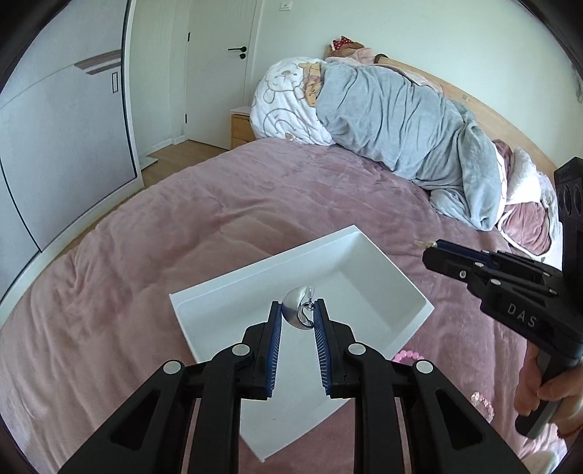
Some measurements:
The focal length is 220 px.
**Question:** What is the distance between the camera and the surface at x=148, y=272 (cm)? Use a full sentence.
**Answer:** The surface at x=148, y=272 has a depth from the camera of 30.9 cm.

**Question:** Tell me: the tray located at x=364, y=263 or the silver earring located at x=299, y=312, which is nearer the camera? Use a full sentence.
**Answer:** Between the tray located at x=364, y=263 and the silver earring located at x=299, y=312, the one closer to the camera is the silver earring.

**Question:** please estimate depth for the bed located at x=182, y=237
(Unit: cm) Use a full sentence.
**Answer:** Relative to the camera, the bed located at x=182, y=237 sits at a depth of 37.2 cm.

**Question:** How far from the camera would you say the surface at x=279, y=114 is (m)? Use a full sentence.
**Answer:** The z-distance from the camera to the surface at x=279, y=114 is 0.731 m.

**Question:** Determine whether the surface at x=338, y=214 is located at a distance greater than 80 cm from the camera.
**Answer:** no

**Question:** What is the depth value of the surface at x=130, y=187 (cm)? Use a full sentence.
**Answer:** The depth of the surface at x=130, y=187 is 128.2 cm.

